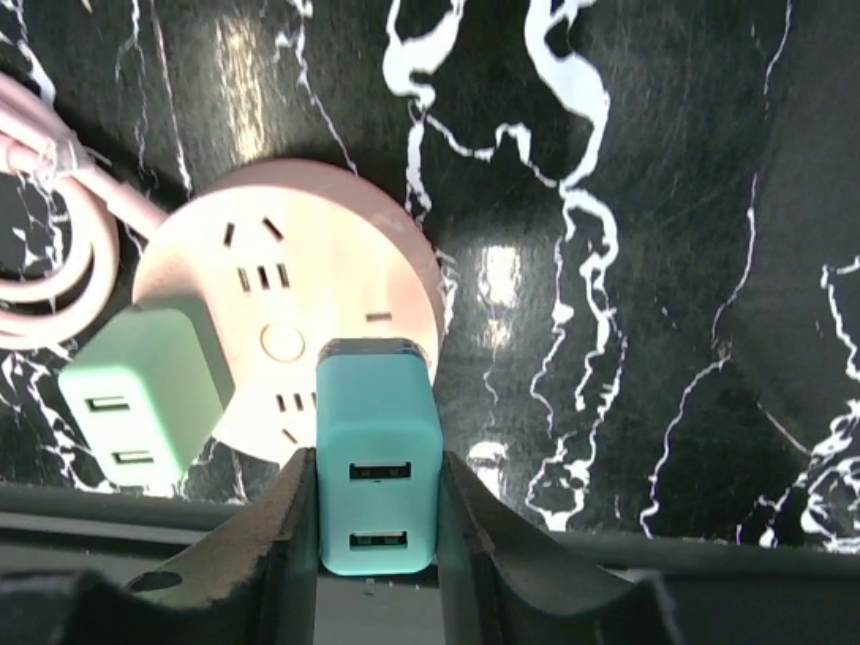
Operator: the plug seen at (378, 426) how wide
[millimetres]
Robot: 25 millimetres
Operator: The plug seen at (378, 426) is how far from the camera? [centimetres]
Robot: 12.3 centimetres
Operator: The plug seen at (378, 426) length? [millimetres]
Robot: 56 millimetres
